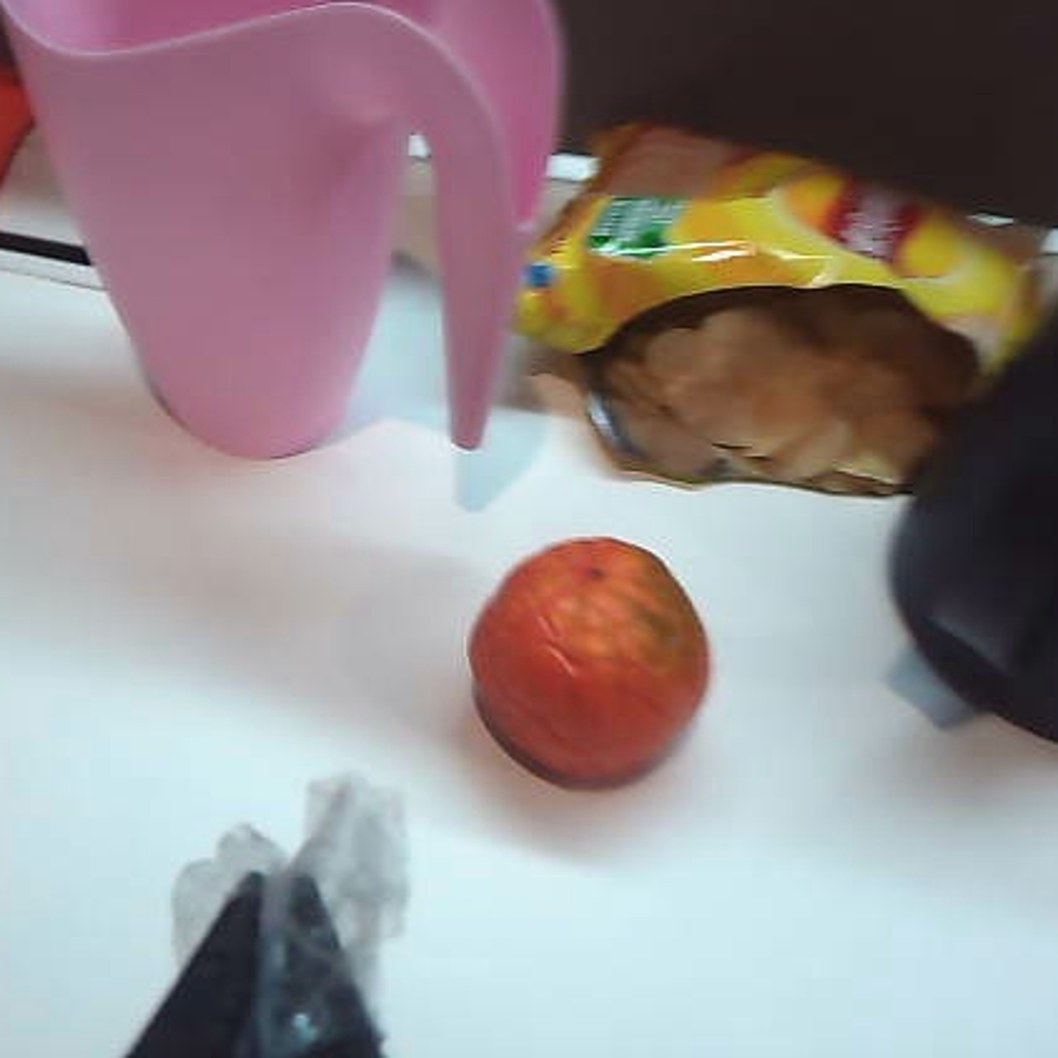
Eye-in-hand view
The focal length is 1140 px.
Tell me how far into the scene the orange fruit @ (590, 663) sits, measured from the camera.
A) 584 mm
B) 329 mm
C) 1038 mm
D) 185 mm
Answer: B
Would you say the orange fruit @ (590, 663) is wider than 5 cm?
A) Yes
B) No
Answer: A
